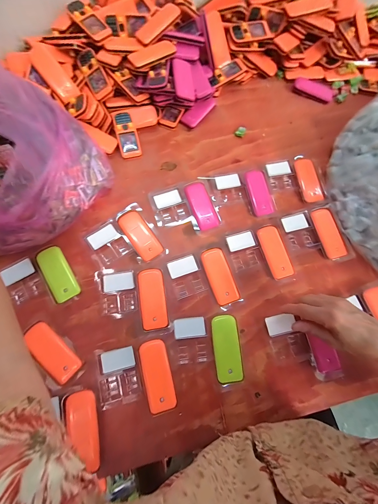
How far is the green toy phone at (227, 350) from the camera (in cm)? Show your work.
Edges: (222, 315), (231, 383)
Physical span across the line of sight ≈ 11.9 cm
Span in pixels = √((231 − 222)² + (383 − 315)²) = 69 px
Focal length ≈ 210 px
Distance from the camera = focal length × physical span / span in pixels = 210 × 11.9 / 69 = 36.2 cm
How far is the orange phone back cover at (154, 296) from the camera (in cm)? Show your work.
Edges: (148, 269), (155, 330)
Physical span across the line of sight ≈ 11.0 cm
Span in pixels = √((155 − 148)² + (330 − 269)²) = 61 px
Distance from the camera = focal length × physical span / span in pixels = 210 × 11.0 / 61 = 37.9 cm
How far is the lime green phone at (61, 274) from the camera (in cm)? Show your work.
Edges: (45, 249), (70, 299)
Physical span across the line of sight ≈ 10.2 cm
Span in pixels = √((70 − 45)² + (299 − 249)²) = 56 px
Distance from the camera = focal length × physical span / span in pixels = 210 × 10.2 / 56 = 38.2 cm
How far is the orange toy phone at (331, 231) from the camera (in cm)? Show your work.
Edges: (318, 208), (338, 258)
Physical span across the line of sight ≈ 11.1 cm
Span in pixels = √((338 − 318)² + (258 − 208)²) = 54 px
Distance from the camera = focal length × physical span / span in pixels = 210 × 11.1 / 54 = 43.2 cm
